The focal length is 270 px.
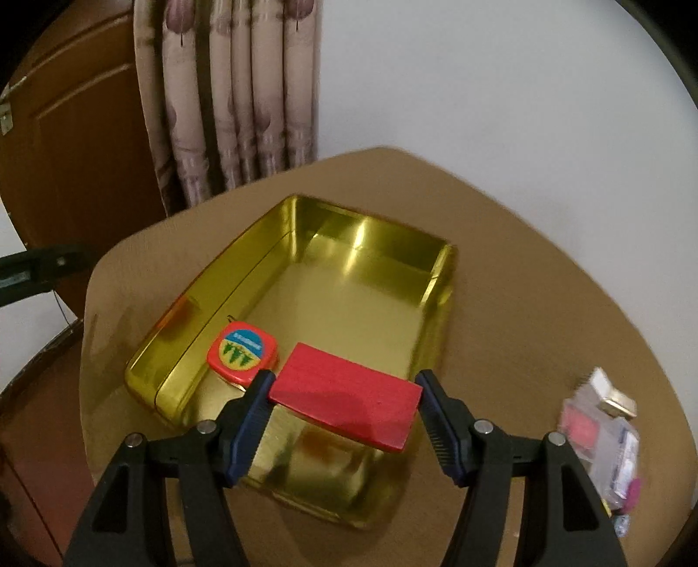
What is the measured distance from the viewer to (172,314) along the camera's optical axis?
0.161m

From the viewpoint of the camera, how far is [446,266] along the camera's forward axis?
0.758ft

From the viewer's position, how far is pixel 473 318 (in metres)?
0.248

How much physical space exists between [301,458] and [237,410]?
103 millimetres

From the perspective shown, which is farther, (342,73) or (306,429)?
(342,73)

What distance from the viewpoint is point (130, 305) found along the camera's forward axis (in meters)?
0.219

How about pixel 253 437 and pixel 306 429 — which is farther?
pixel 306 429

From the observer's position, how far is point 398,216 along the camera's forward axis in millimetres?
342

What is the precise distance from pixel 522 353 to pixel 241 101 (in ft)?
2.577

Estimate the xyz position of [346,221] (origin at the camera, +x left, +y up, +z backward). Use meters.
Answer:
(0.000, 0.078, -0.260)

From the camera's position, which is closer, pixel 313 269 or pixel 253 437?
pixel 253 437

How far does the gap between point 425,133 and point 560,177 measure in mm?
279

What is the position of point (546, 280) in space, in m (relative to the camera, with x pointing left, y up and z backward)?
(-0.280, 0.028, -0.301)

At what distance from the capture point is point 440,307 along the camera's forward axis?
21.1 cm

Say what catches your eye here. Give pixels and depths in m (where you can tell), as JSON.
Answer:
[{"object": "red rounded tape measure", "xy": [242, 351], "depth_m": 0.182}, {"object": "open golden metal tin", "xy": [441, 271]}, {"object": "flat red rectangular block", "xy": [345, 395], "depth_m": 0.102}]

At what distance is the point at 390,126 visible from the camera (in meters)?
0.503

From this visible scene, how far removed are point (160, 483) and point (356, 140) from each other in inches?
28.35

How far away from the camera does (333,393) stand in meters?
0.103
